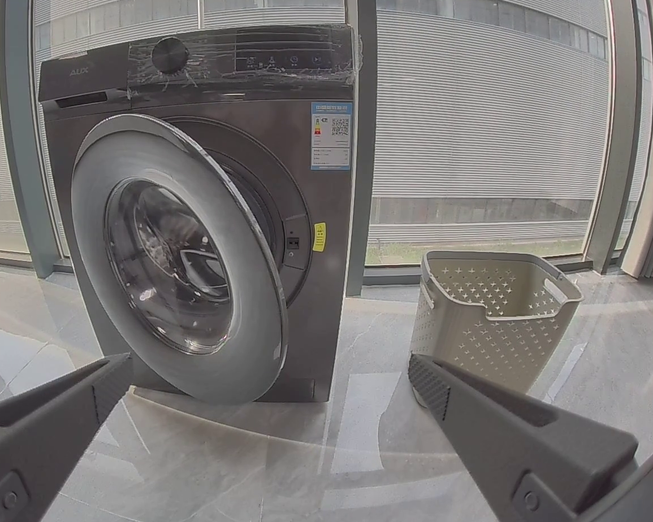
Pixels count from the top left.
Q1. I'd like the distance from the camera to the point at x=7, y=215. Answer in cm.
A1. It's 96.2 cm away.

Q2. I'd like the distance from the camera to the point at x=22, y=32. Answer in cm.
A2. It's 56.4 cm away.

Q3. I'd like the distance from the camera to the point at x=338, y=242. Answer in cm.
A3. It's 52.3 cm away.

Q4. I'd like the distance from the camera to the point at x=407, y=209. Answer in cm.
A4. It's 116.5 cm away.

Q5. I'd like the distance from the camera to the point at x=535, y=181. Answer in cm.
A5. It's 119.4 cm away.

